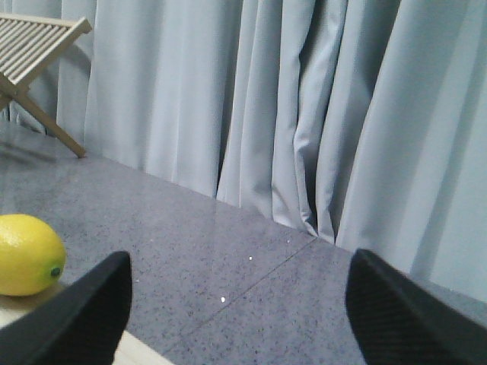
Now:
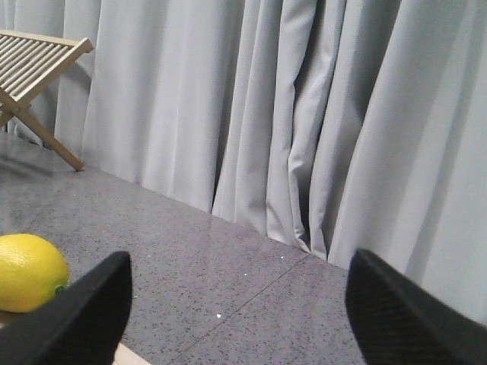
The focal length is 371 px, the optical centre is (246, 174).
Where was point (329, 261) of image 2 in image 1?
[337, 245]
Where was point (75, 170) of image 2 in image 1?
[78, 157]
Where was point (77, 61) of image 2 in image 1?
[75, 43]
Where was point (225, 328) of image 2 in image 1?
[230, 311]
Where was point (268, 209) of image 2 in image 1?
[274, 192]
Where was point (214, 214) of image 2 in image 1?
[218, 198]
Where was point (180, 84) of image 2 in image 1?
[182, 64]
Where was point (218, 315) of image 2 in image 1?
[223, 299]
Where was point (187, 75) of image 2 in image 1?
[188, 55]
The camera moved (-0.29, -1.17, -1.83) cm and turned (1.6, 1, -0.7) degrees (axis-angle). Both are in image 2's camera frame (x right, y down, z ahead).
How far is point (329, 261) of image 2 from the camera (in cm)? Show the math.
Same point in image 1: (337, 245)
Lens distortion: small
With the camera's turn undone = (337, 245) rotated by (-1.6, -1, 0.7) degrees = (330, 257)
Disparity in y = 257 - 261 = -4 px, too small to triangulate
Estimated depth ≈ 57.1 cm
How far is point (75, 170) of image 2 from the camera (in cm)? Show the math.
Same point in image 1: (78, 157)
Lens distortion: small
With the camera's turn undone = (78, 157) rotated by (-1.6, -1, 0.7) degrees = (70, 165)
Disparity in x = 70 - 75 = -5 px, too small to triangulate
Estimated depth ≈ 81.1 cm
